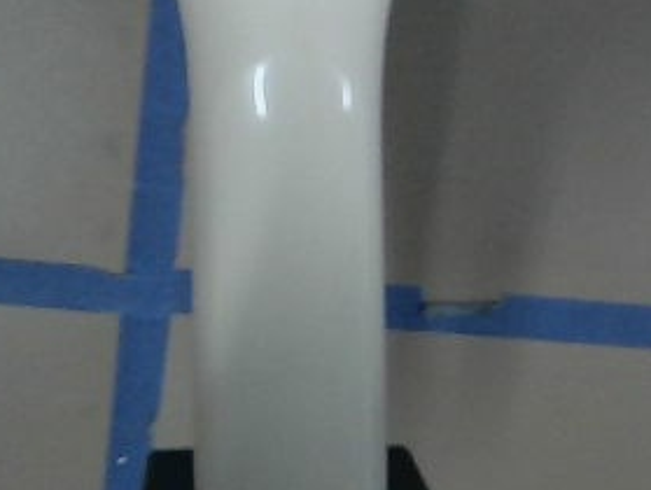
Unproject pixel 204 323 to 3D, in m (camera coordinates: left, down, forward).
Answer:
(0.015, 0.010, 0.135)

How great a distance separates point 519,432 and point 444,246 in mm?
47

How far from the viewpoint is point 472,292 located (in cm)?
22.1

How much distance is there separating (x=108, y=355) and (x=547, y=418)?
0.303 feet

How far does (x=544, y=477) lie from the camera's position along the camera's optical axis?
24.3 cm

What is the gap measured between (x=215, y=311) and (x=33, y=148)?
0.255ft

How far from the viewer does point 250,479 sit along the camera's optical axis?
134mm

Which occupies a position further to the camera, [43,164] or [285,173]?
[43,164]

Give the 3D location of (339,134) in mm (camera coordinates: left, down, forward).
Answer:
(-2, -13, 131)

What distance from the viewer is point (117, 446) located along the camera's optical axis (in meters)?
0.23

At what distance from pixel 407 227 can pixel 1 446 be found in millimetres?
94

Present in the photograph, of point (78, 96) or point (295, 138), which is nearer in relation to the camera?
point (295, 138)

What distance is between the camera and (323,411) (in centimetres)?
13.5

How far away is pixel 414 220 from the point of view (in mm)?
213

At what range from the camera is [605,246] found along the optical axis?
221mm

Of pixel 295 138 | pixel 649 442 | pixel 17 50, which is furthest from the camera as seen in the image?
pixel 649 442

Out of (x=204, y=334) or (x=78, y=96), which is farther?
(x=78, y=96)

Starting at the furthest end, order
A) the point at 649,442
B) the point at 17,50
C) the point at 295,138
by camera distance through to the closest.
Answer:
the point at 649,442
the point at 17,50
the point at 295,138

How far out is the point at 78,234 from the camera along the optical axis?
0.20 meters

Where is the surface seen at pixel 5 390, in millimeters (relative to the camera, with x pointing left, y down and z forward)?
(64, 29, 215)

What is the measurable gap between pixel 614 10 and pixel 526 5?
0.02 metres

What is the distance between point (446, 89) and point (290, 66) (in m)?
0.08

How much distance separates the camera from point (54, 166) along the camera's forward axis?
0.645 ft
